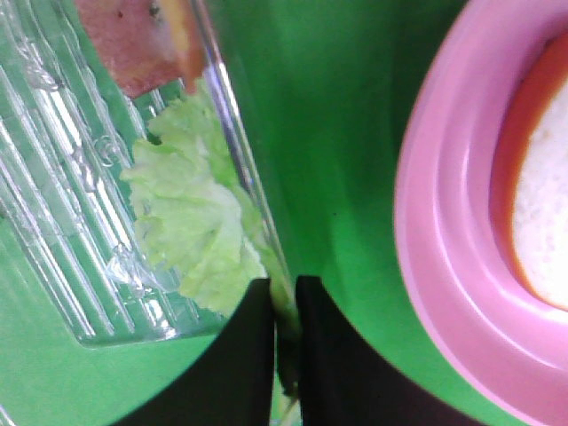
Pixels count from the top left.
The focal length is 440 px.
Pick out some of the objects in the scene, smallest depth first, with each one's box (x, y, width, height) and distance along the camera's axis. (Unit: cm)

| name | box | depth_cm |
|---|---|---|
| ham slice | [75, 0, 128, 98] | 14.5 |
| pink plate | [395, 0, 173, 425] | 16.4 |
| clear plastic tray | [0, 0, 280, 345] | 16.8 |

